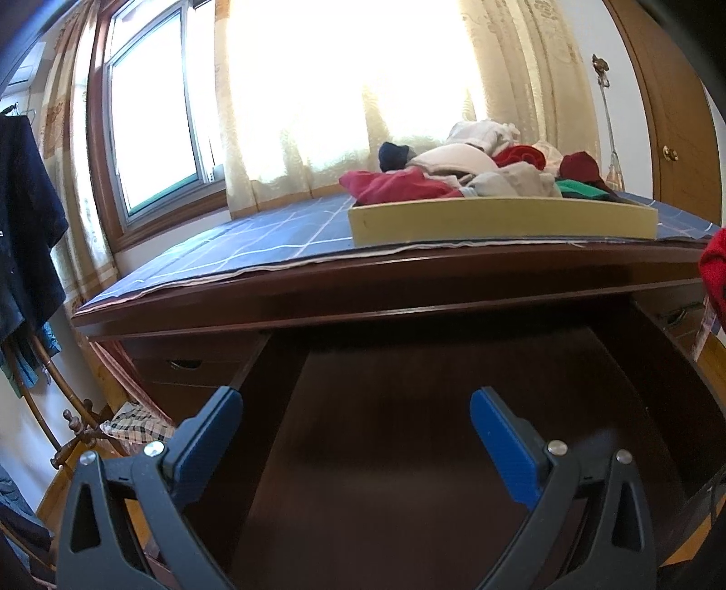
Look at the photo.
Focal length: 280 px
<question>Which one's further back, point <320, 396> or point <262, 281>?</question>
<answer>point <320, 396></answer>
<question>Of point <461, 329> and point <277, 300>, which sits deeper in the scene?</question>
<answer>point <461, 329></answer>
<question>How much is the distance from point <277, 300> to point <275, 209>, in inches?</question>
<answer>22.9</answer>
